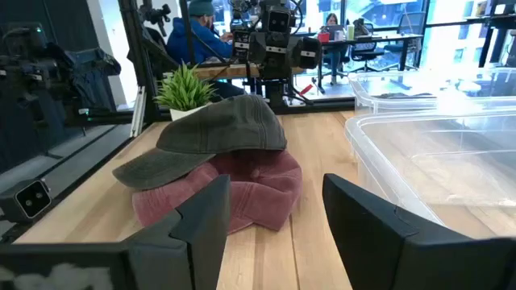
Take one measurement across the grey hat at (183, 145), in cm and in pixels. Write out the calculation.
True span ~ 23.8 cm
Endpoints: (128, 162), (276, 117)
Span in pixels = sqrt((276 - 128)**2 + (162 - 117)**2) = 155 px
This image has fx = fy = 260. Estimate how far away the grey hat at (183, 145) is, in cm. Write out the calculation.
Depth = focal length * true span / span in pixels = 260 * 23.8 / 155 = 39.9 cm
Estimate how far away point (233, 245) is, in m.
0.312
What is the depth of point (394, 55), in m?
3.702
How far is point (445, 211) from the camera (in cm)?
32.8
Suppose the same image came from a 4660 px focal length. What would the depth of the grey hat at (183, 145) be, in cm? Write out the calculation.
Depth = focal length * true span / span in pixels = 4660 * 23.8 / 155 = 715.5 cm
